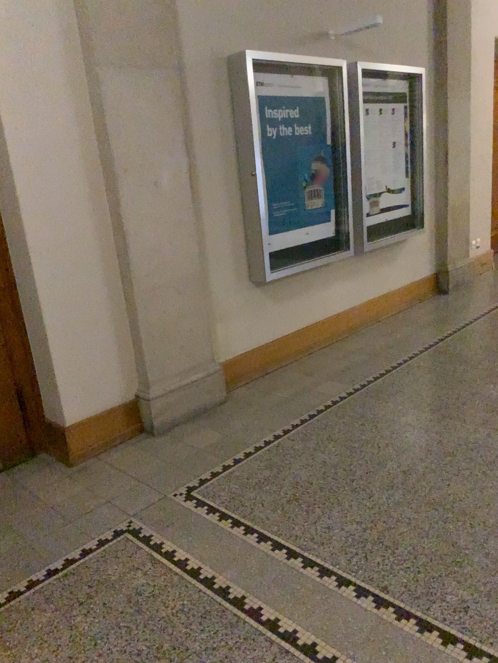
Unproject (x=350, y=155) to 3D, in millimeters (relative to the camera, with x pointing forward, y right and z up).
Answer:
(4418, 823, 1360)

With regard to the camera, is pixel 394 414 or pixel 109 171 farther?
pixel 394 414

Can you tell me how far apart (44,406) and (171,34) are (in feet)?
7.36

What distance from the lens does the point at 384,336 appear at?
15.4 ft

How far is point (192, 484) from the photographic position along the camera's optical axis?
2.75m

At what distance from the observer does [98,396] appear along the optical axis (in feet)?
10.4

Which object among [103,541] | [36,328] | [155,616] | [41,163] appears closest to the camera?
[155,616]

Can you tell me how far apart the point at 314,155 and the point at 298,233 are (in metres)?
0.60

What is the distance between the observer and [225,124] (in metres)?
3.63

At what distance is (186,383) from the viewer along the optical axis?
3482mm

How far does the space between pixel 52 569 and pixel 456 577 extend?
5.13 feet

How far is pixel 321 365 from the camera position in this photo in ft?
13.7

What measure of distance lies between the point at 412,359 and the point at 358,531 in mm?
2069

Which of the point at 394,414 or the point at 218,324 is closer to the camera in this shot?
the point at 394,414

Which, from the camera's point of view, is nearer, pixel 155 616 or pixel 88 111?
pixel 155 616

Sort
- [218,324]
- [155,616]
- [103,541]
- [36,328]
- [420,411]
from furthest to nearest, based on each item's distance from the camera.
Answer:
[218,324] → [420,411] → [36,328] → [103,541] → [155,616]

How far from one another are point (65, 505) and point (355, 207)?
3.21 metres

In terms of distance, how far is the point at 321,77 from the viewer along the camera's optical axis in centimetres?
411

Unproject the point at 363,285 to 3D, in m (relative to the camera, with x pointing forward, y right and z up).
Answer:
(4.94, 1.04, 0.35)

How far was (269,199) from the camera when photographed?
12.9ft

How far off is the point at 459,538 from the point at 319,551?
55 centimetres

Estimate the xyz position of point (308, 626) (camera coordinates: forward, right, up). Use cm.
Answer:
(183, 20, -101)

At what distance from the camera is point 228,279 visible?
3.84 m
